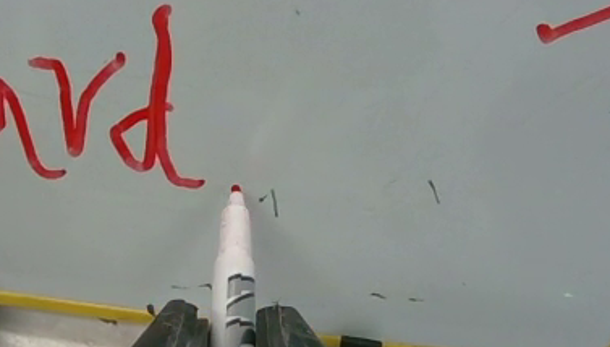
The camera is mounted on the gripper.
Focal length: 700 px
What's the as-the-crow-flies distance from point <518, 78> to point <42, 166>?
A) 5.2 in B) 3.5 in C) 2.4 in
A
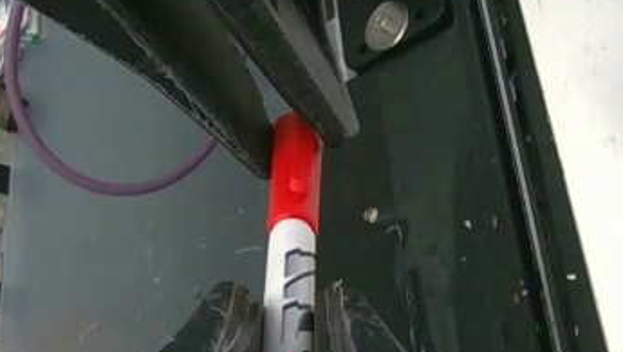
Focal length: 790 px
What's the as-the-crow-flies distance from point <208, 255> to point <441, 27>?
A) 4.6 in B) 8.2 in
B
